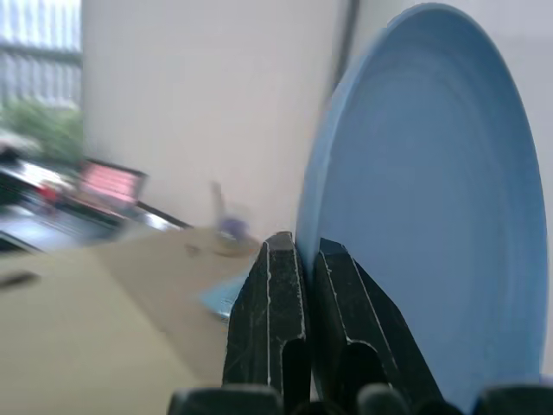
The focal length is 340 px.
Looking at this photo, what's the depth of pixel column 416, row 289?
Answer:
15.1 cm
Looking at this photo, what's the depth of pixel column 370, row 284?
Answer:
7.1 cm
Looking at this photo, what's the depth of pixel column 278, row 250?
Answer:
8.1 cm
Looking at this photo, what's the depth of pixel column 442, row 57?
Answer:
14.5 cm
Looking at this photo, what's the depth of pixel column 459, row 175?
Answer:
17.0 cm
